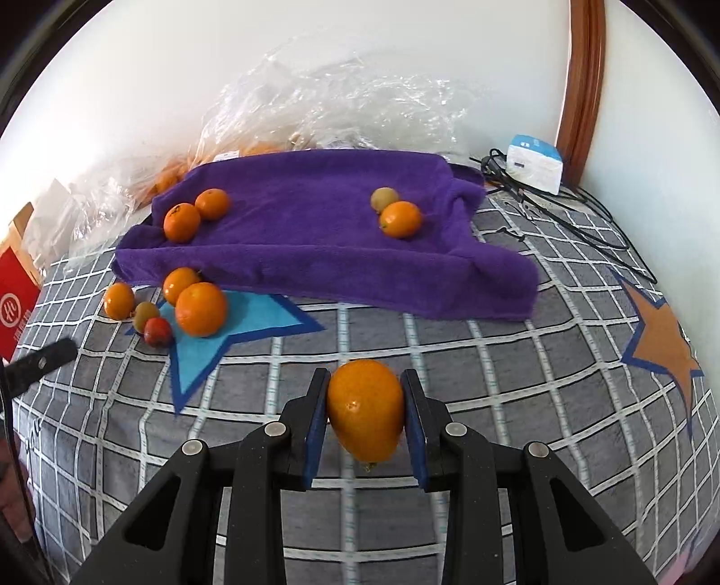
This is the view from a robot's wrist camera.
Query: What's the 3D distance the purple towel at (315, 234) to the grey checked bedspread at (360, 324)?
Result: ~0.101 metres.
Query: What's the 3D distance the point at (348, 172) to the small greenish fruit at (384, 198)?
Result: ~0.100 metres.
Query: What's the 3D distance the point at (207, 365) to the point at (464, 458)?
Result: ~0.159 metres.
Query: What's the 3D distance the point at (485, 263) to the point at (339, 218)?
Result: ~0.144 metres.
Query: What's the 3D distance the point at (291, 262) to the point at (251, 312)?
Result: ~0.048 metres.
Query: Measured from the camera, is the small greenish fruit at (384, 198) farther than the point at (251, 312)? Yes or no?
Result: Yes.
